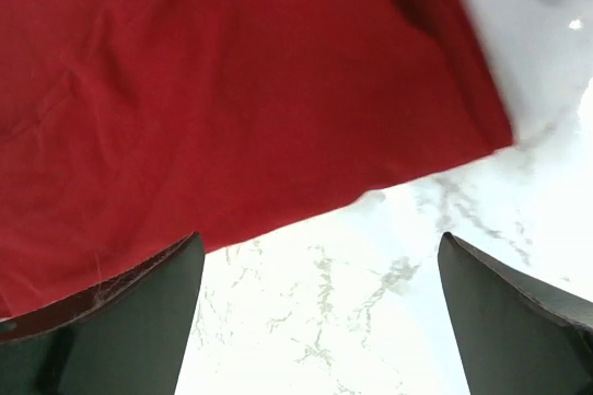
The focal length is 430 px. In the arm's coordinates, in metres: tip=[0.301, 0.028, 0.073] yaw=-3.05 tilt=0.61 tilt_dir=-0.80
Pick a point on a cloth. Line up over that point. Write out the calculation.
Cloth: pixel (219, 81)
Where the gripper would land: (371, 185)
Error right in the picture ≈ -0.078 m
Error up in the picture ≈ 0.044 m
Picture right, in the arm's axes = (cos(yaw), sin(yaw)) = (cos(-3.05), sin(-3.05)) = (-0.996, -0.091)
Picture up, in the arm's axes = (-sin(yaw), cos(yaw)) = (0.091, -0.996)
Move = error right * picture right + error up * picture up = -0.078 * (-0.996, -0.091) + 0.044 * (0.091, -0.996) = (0.082, -0.037) m
Target = tip + move = (0.301, 0.028) + (0.082, -0.037) = (0.383, -0.009) m
Distance to move = sqrt(0.082^2 + (-0.037)^2) = 0.090 m
Already lined up (within 0.02 m)? 0.090 >= 0.02, so no
